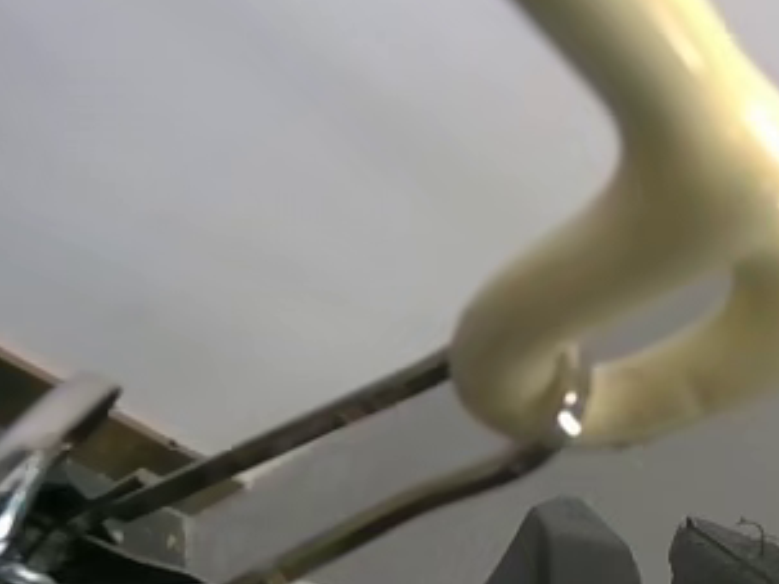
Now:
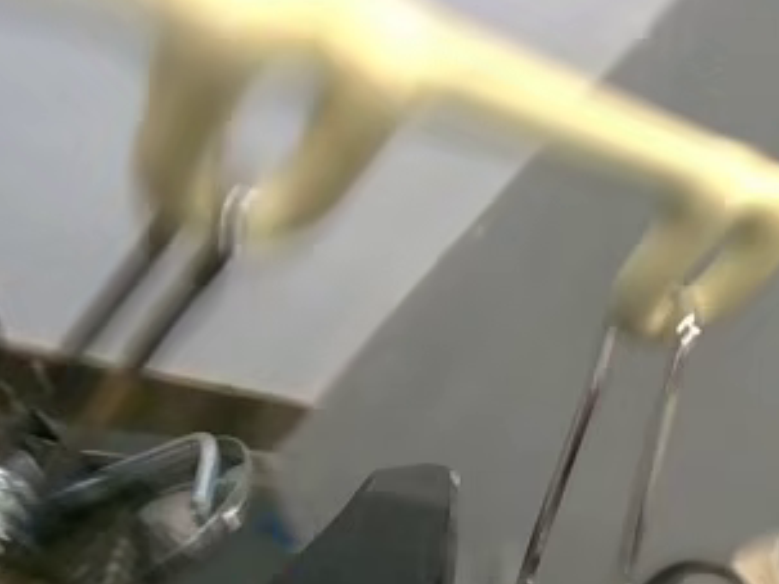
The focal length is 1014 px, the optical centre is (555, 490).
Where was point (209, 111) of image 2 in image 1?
moved
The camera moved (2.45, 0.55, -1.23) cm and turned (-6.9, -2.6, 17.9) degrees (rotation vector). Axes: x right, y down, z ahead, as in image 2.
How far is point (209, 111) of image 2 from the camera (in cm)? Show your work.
Match in image 1: it moved, so can't triangulate
Depth by eye ≈ 10.6 cm
